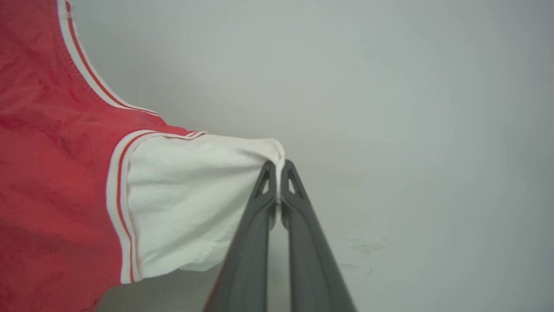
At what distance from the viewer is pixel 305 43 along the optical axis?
0.325 m
